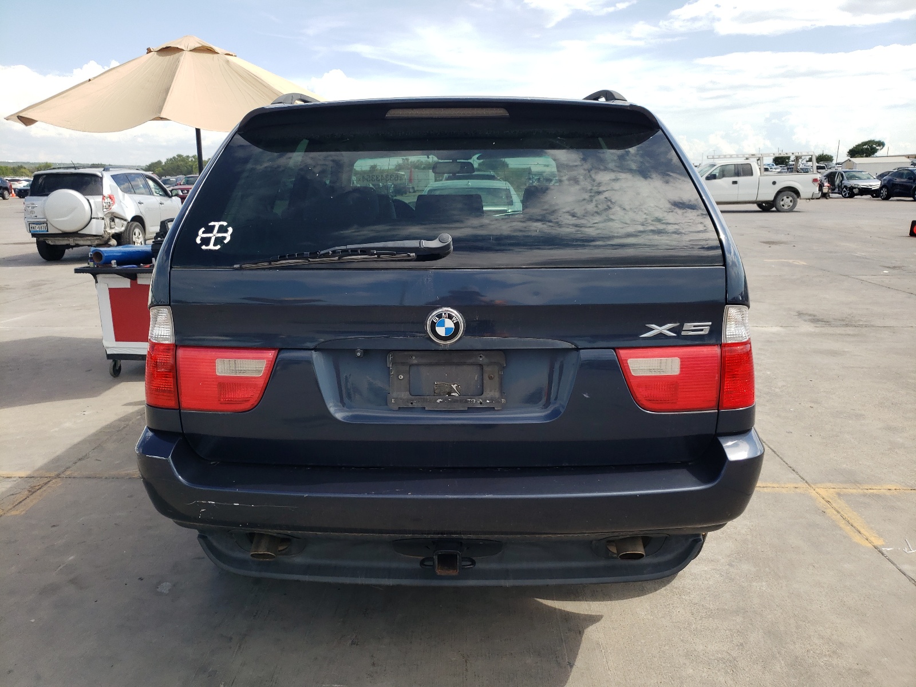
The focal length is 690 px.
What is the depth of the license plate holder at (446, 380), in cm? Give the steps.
Edges: (389, 380), (502, 380)
True span ≈ 28.9 cm
Span in the image = 502 - 389 = 113 px
Distance from the camera = focal length * true span / span in the image = 690 * 28.9 / 113 = 176.5 cm
